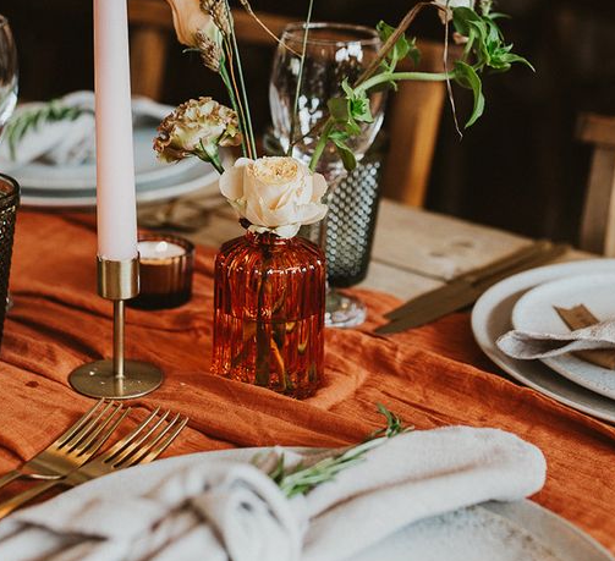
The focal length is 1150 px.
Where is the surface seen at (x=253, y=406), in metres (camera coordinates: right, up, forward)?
(-0.04, -0.09, 0.80)

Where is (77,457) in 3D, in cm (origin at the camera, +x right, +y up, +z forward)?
(-14, -11, 72)

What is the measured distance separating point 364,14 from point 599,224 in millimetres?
2471

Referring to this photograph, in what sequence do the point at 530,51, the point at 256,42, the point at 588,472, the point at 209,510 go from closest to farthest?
1. the point at 209,510
2. the point at 588,472
3. the point at 256,42
4. the point at 530,51

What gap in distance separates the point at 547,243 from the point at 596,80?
214 cm

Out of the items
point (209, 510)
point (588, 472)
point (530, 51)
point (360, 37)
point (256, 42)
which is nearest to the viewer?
point (209, 510)

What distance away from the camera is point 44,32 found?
399 centimetres

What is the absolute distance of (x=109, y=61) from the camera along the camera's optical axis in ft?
2.43

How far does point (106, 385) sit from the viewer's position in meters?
0.84

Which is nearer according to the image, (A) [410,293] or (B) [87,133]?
(A) [410,293]

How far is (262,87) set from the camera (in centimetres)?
372

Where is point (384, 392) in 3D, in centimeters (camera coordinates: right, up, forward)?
(6, -8, 84)

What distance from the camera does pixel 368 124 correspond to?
906 mm

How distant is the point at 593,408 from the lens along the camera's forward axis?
2.61 feet

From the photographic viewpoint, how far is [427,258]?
113 centimetres

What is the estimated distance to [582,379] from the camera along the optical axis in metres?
0.82

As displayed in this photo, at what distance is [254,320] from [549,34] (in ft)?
8.06

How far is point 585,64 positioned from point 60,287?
131 inches

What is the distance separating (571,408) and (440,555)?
0.24 metres

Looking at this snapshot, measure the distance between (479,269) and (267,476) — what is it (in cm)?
52

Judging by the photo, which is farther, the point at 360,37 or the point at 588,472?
the point at 360,37

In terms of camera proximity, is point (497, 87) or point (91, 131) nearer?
point (91, 131)

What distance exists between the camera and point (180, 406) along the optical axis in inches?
31.3
